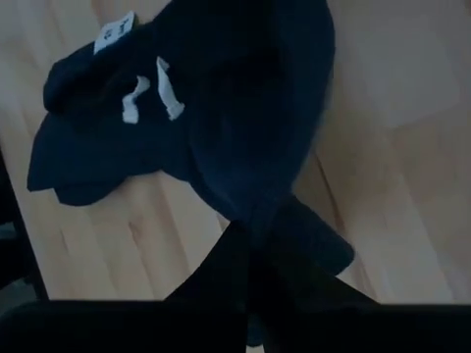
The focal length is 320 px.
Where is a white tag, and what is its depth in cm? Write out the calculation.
Location: (116, 28)
Endpoints: (94, 42), (134, 19)
Apparent size = √((134 − 94)² + (42 − 19)²) = 46 px
Real size ≈ 4.3 cm
Distance from the camera = focal length × real size / apparent size = 320 × 4.3 / 46 = 29.9 cm
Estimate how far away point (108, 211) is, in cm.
31.3
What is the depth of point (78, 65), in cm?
28.1
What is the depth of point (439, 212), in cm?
19.8
